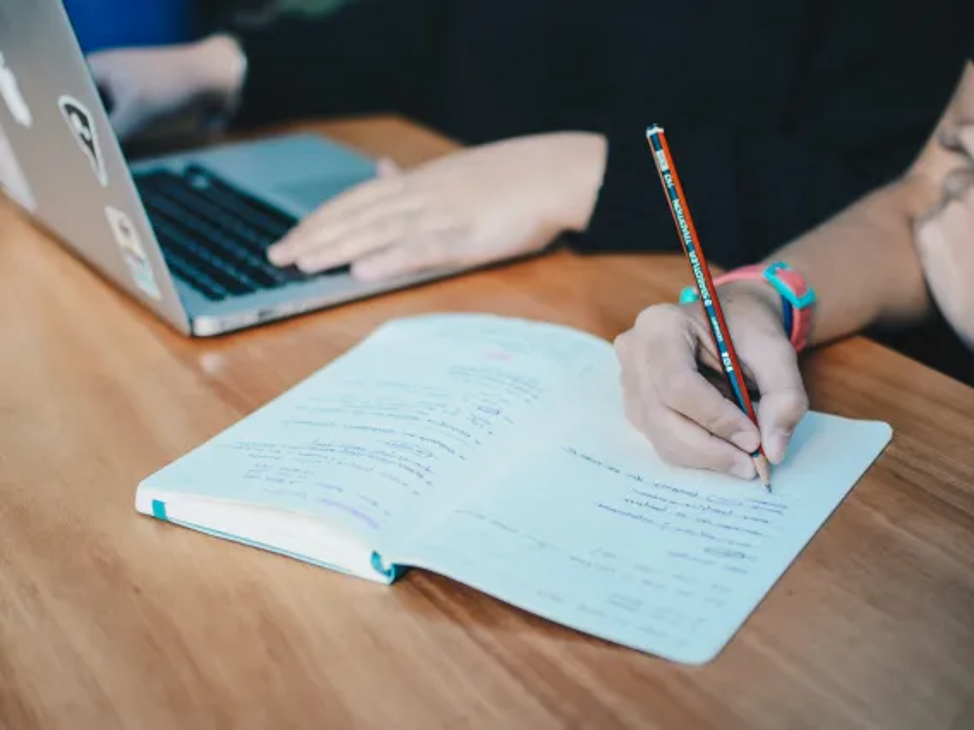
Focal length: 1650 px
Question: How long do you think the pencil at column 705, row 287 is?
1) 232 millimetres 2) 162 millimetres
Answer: 2) 162 millimetres

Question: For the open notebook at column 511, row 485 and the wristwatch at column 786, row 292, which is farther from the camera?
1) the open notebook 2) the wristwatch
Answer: 2) the wristwatch

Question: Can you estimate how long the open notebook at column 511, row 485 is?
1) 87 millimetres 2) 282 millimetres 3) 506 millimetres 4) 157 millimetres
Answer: 2) 282 millimetres

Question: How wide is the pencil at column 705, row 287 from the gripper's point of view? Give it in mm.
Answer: 7 millimetres

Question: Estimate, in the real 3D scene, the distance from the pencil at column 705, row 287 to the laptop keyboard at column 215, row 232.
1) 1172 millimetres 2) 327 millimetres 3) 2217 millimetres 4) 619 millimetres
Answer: 2) 327 millimetres

